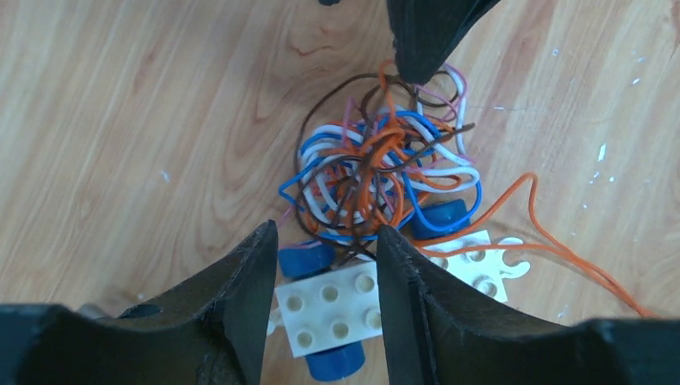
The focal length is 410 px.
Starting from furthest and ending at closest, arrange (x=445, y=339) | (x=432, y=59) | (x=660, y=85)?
(x=660, y=85) → (x=432, y=59) → (x=445, y=339)

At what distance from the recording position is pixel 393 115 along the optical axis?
201 millimetres

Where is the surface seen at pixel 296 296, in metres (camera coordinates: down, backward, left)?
(0.045, -0.181, 0.019)

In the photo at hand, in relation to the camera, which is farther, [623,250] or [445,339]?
[623,250]

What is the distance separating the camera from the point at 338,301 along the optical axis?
0.179 metres

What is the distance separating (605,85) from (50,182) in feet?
0.949

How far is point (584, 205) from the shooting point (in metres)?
0.202

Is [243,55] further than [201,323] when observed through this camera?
Yes

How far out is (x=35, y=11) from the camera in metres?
0.218

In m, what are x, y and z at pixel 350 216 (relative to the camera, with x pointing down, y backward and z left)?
(0.011, -0.194, -0.005)

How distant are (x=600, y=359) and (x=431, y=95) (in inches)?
7.25

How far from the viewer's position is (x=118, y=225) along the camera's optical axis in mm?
214

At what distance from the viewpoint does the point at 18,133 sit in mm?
218

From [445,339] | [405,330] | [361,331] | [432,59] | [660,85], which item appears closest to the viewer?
[445,339]

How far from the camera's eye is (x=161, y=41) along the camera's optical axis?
214mm

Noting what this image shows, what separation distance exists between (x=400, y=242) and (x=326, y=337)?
7.8 cm

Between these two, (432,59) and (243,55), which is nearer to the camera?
(432,59)

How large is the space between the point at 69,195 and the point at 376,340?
178 millimetres

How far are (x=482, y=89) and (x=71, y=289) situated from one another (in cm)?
23.8

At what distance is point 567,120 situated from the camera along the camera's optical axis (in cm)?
20.2

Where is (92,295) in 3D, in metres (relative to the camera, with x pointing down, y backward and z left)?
(0.055, -0.215, 0.131)

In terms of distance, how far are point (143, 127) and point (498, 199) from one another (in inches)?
7.28

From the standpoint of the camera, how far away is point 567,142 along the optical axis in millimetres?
202
